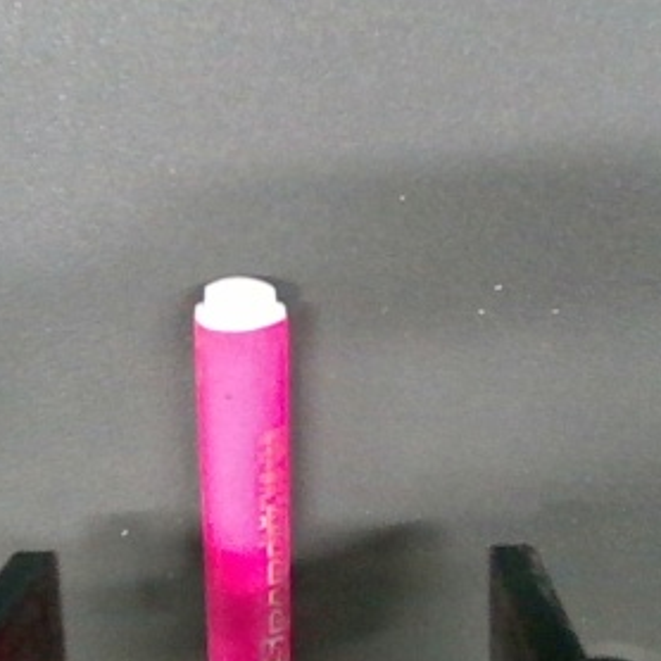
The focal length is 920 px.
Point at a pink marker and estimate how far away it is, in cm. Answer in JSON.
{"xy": [246, 526], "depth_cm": 15.0}
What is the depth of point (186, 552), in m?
0.17
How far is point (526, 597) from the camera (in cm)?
13.3
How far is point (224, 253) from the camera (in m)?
0.16
